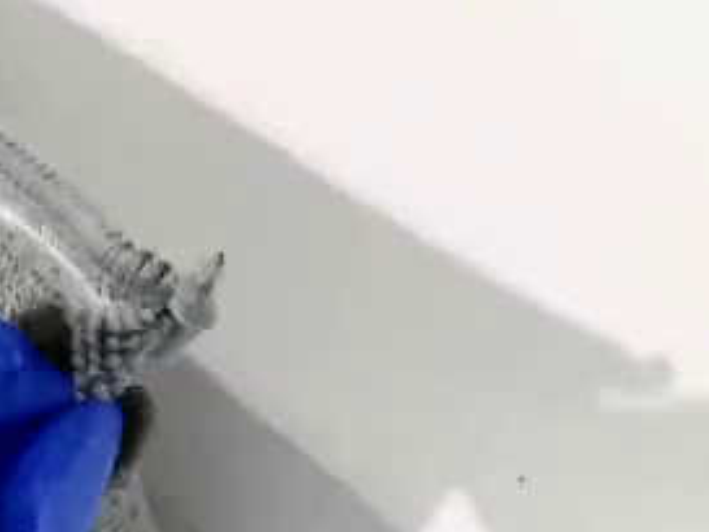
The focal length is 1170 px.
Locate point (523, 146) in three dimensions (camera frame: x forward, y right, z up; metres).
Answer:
(0.190, 0.026, 0.019)

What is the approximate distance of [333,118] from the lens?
205mm

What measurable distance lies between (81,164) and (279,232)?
4.9 cm

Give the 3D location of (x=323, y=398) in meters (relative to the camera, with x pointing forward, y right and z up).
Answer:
(0.215, -0.006, -0.024)

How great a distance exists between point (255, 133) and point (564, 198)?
0.06 metres

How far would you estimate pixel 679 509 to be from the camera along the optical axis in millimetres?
188

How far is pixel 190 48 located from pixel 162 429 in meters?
0.08

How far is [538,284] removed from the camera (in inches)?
7.58

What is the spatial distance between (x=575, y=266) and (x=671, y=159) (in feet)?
0.07

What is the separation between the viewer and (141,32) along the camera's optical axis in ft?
0.73

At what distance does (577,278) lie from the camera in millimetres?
189

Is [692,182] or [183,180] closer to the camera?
[692,182]

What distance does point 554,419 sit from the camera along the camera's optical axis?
7.68 inches

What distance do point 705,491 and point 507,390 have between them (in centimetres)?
3.3

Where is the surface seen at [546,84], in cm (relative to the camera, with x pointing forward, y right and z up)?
(18.7, 2.9, 2.8)

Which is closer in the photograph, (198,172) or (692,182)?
(692,182)

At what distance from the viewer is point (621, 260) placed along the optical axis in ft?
0.61

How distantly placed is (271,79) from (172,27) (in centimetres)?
2.4

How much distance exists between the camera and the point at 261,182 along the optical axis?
0.704 ft

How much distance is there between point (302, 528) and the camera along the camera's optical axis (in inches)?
8.75
